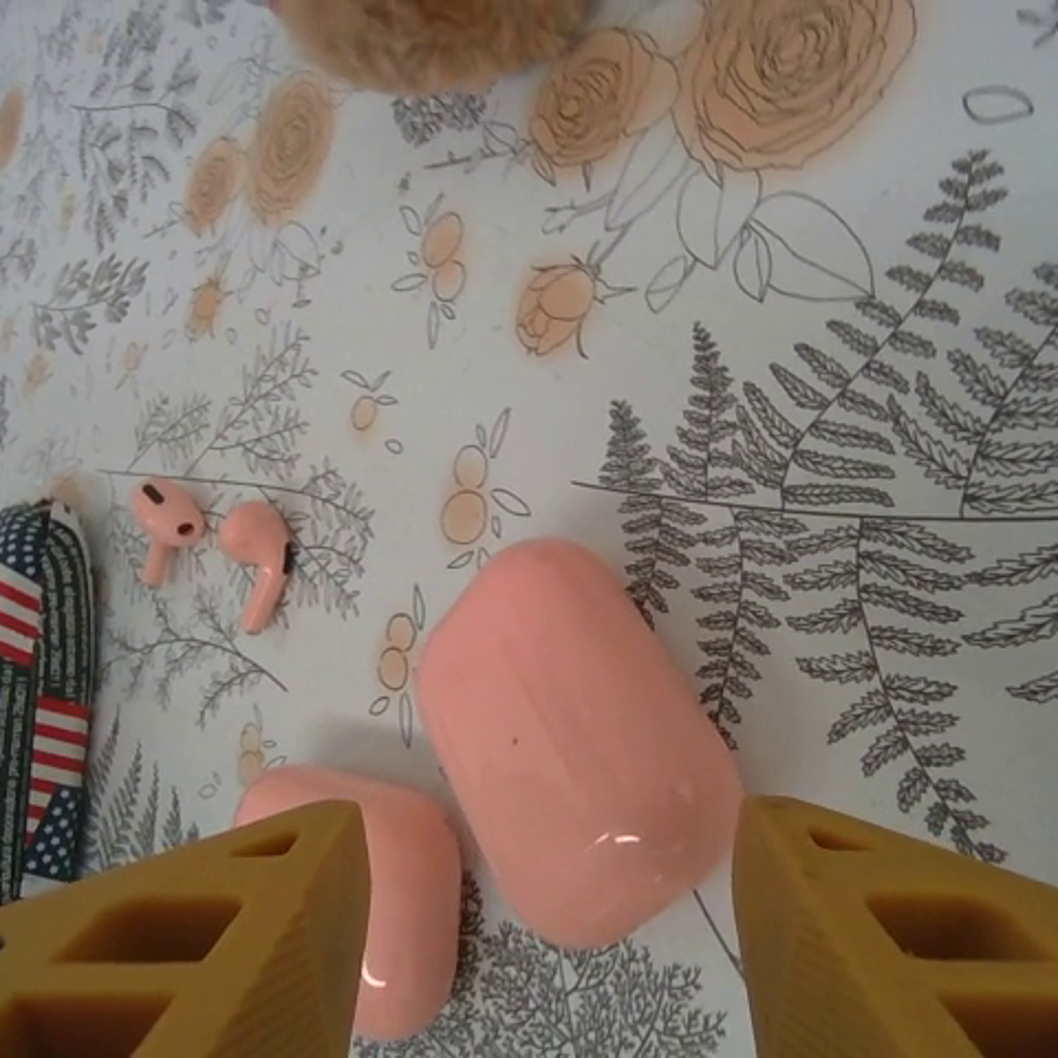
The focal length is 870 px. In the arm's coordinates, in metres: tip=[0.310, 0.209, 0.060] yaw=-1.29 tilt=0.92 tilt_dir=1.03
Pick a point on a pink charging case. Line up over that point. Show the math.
Pink charging case: pixel (596, 781)
Where the gripper would land: (692, 812)
Offset right in the picture ~ -0.014 m
Offset up in the picture ~ 0.003 m
Picture right, in the arm's axes = (cos(yaw), sin(yaw)) = (cos(-1.29), sin(-1.29)) = (0.277, -0.961)
Picture up, in the arm's axes = (-sin(yaw), cos(yaw)) = (0.961, 0.277)
Move = offset right * picture right + offset up * picture up = -0.014 * (0.277, -0.961) + 0.003 * (0.961, 0.277) = (-0.001, 0.014) m
Goal = tip + move = (0.310, 0.209) + (-0.001, 0.014) = (0.309, 0.223) m
Length of the move = sqrt((-0.001)**2 + 0.014**2) = 0.014 m
Lined up before the move (within 0.02 m)? 0.014 < 0.02, so yes
